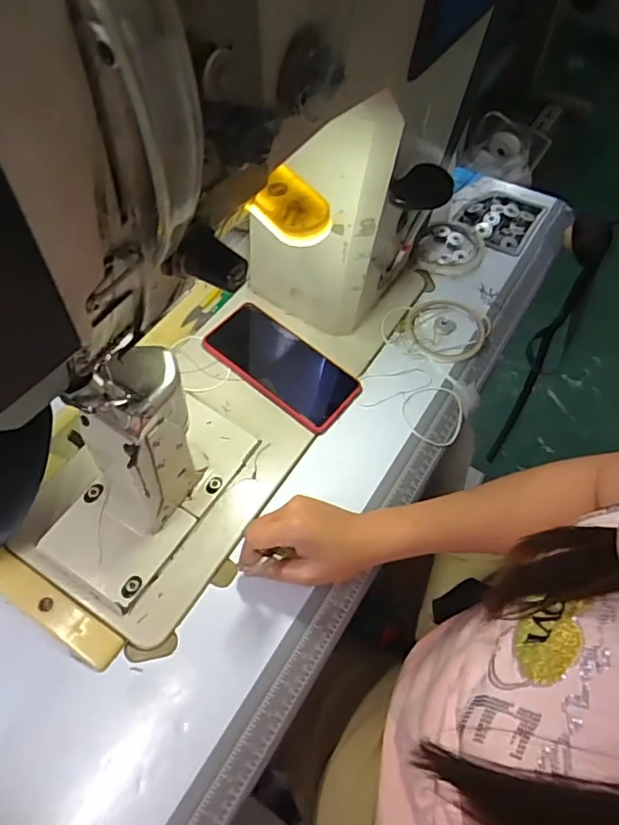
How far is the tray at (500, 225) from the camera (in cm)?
72.8
